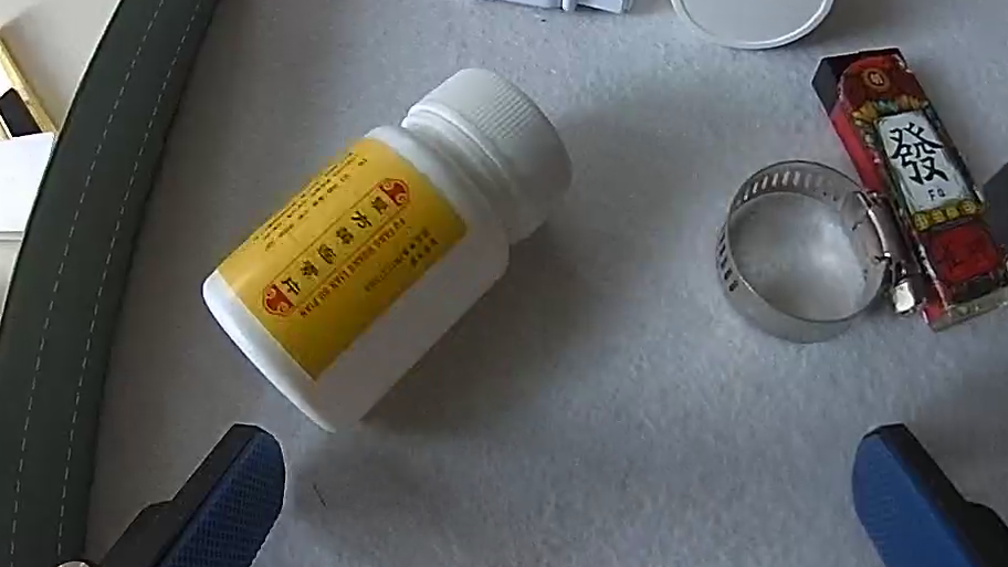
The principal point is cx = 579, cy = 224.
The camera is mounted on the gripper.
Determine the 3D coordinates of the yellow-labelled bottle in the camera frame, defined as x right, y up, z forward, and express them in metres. (-0.027, -0.002, 0.098)
